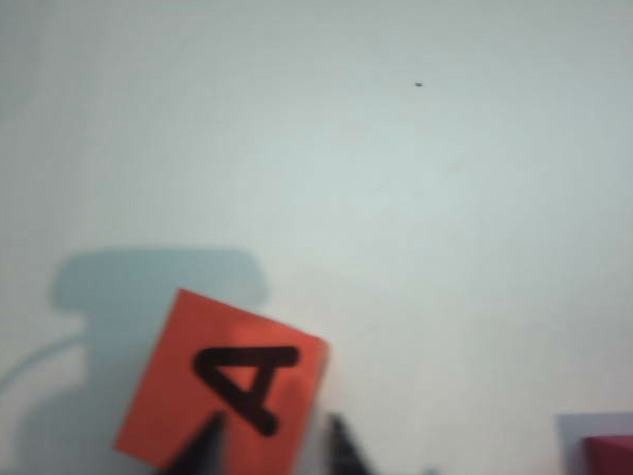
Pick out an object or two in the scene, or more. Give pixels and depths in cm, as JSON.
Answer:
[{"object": "orange block", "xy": [220, 396], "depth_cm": 13.9}, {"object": "crimson block", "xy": [617, 460], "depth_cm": 15.8}]

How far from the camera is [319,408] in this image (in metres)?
0.185

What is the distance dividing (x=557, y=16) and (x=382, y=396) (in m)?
0.197

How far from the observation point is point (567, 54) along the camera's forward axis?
0.736ft

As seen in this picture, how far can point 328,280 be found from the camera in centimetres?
19.9

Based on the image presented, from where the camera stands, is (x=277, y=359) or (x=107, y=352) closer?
(x=277, y=359)

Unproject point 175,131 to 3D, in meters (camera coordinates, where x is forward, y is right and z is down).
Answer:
(0.219, -0.064, -0.048)

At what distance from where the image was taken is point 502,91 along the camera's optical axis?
0.220 m

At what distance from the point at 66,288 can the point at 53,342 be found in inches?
0.87

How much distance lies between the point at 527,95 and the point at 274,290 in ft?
0.477

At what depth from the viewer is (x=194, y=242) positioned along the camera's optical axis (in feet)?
0.673

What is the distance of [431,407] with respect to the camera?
18.4 cm

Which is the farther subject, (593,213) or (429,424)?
(593,213)

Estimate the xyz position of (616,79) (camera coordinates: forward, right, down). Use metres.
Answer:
(0.220, 0.139, -0.073)

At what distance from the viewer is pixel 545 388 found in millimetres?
184

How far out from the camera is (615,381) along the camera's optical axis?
183mm

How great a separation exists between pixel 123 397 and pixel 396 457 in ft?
0.355

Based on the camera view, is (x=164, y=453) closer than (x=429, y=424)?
Yes
